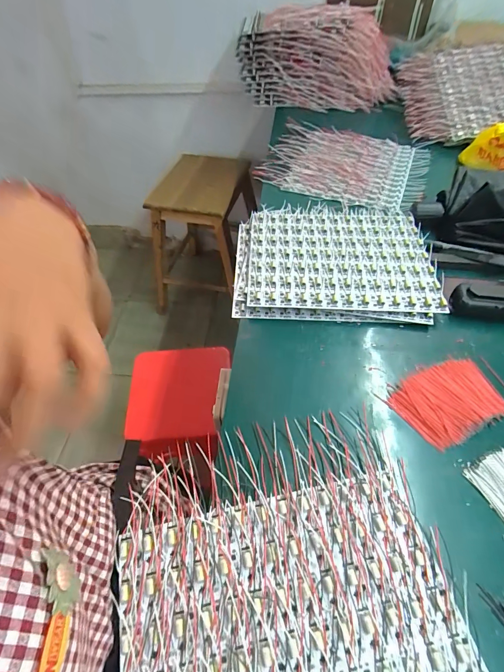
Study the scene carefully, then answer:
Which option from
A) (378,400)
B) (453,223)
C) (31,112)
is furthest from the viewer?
(31,112)

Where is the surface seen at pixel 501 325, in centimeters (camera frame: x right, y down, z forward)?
(35.8, -1.3, 49.3)

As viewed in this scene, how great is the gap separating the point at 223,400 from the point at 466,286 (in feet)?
1.275

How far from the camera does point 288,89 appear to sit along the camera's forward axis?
3.113 feet

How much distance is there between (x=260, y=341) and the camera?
49.0 centimetres

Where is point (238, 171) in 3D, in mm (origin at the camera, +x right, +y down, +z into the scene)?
(-47, -578, 1251)

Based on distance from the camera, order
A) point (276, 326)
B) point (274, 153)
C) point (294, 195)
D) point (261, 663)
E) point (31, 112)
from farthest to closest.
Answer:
1. point (31, 112)
2. point (274, 153)
3. point (294, 195)
4. point (276, 326)
5. point (261, 663)

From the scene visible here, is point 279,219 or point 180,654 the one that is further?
point 279,219

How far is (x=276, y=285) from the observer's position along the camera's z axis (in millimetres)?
521

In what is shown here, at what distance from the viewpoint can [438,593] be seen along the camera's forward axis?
0.962 ft

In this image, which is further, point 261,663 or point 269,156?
point 269,156

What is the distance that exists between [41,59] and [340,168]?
1.099 m

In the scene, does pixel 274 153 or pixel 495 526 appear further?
pixel 274 153

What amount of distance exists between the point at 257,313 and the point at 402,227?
31.6 centimetres

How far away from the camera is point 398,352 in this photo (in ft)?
1.553

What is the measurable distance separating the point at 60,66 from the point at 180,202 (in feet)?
1.978

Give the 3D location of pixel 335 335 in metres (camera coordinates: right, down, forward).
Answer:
(0.120, 0.001, 0.492)

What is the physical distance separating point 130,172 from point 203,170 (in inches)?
24.73

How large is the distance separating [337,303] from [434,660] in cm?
39.4

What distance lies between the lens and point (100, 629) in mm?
249

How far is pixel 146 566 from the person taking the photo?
0.305 m

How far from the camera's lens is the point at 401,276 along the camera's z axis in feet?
1.743

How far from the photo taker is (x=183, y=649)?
0.267 meters
